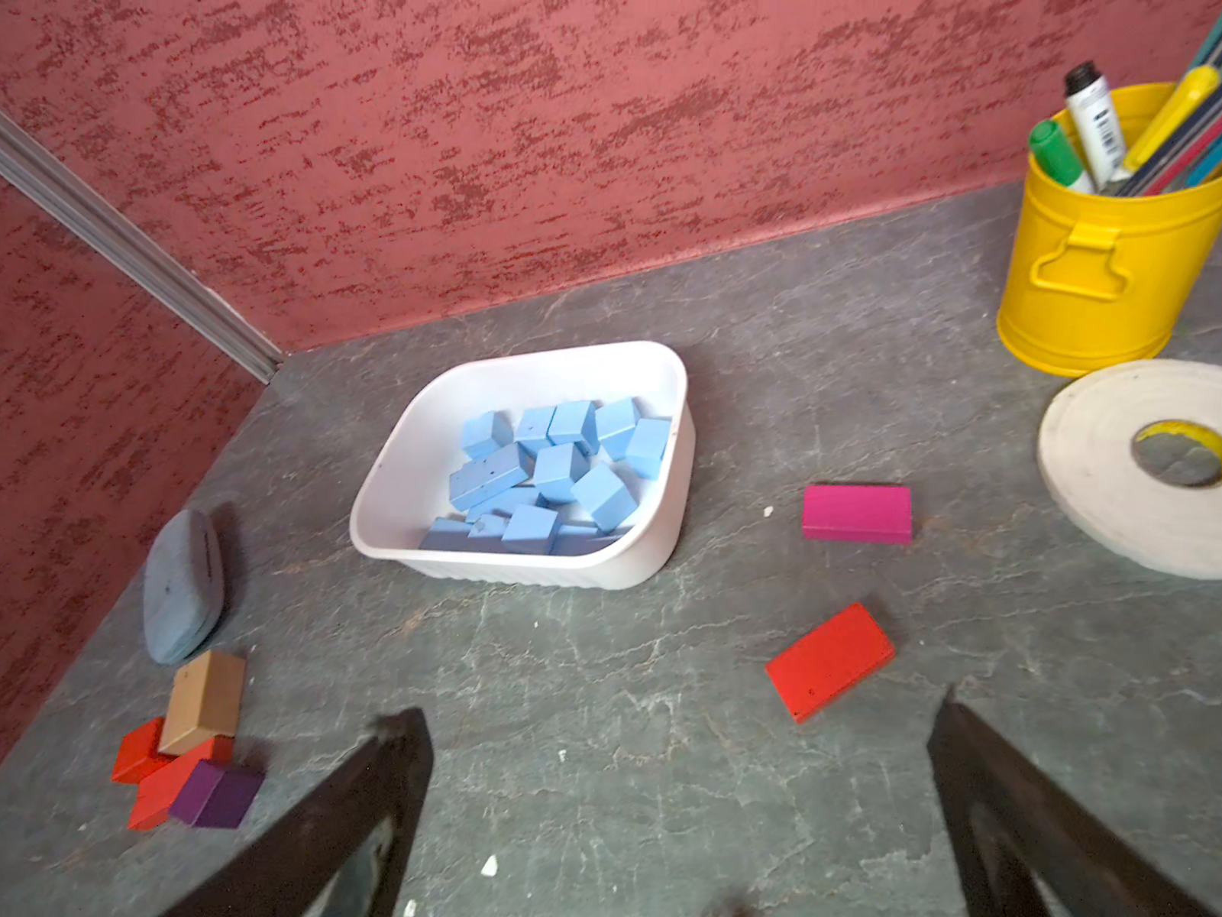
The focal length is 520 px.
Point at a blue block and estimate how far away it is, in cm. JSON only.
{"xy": [502, 469], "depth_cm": 39.4}
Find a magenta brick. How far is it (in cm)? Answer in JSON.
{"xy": [848, 510], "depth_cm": 30.3}
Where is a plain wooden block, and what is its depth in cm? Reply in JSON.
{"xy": [202, 714], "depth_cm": 35.9}
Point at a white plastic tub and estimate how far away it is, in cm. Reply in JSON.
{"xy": [599, 374], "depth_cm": 39.7}
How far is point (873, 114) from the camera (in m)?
0.427
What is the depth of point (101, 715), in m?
0.431
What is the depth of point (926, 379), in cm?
35.4
